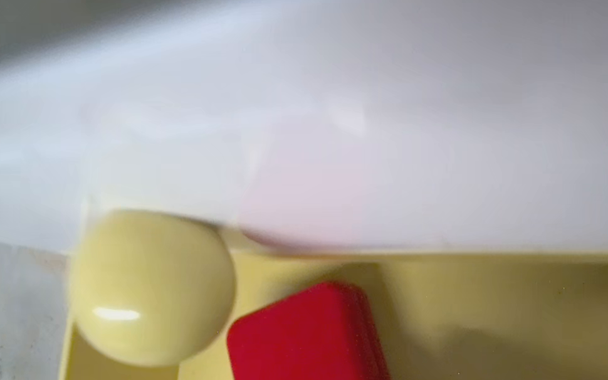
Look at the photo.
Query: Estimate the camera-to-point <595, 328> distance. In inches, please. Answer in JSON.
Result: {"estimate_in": 4.7}
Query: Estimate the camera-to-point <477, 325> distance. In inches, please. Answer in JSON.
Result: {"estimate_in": 5.6}
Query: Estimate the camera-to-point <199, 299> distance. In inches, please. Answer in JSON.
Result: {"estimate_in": 3.2}
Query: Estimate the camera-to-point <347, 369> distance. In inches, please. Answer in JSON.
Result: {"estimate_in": 5.5}
